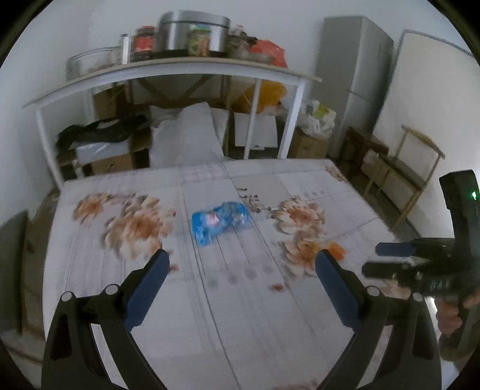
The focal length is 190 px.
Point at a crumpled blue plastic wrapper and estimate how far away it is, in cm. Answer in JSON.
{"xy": [220, 218], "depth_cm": 25.3}
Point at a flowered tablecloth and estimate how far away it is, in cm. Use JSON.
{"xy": [240, 314], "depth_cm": 18.1}
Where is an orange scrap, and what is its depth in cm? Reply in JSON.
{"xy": [335, 249], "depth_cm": 25.8}
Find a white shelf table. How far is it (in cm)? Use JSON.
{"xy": [168, 71], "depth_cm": 43.3}
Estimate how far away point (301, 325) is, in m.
0.173
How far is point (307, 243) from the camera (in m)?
0.272
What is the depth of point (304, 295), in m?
0.205
